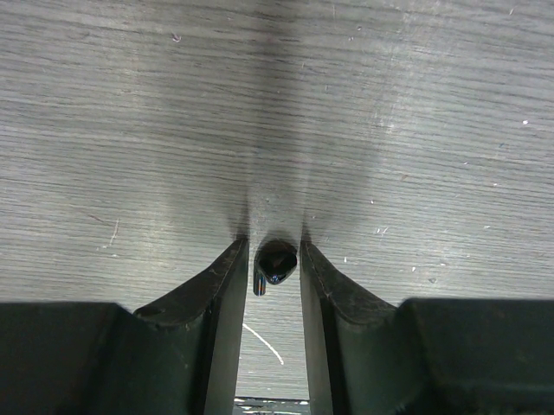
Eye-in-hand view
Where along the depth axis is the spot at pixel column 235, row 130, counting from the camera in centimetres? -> 11.2 cm.
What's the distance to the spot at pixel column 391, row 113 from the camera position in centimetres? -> 10.8 cm.
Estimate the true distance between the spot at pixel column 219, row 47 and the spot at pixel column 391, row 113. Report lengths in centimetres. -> 5.7 cm.
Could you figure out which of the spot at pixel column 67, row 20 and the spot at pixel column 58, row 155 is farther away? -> The spot at pixel column 58, row 155.
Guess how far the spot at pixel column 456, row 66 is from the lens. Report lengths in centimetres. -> 9.8 cm.
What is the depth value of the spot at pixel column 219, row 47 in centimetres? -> 9.5 cm.
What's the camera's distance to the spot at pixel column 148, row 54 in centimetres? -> 9.5 cm.
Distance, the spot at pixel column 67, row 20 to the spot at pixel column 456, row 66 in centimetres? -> 10.9 cm.
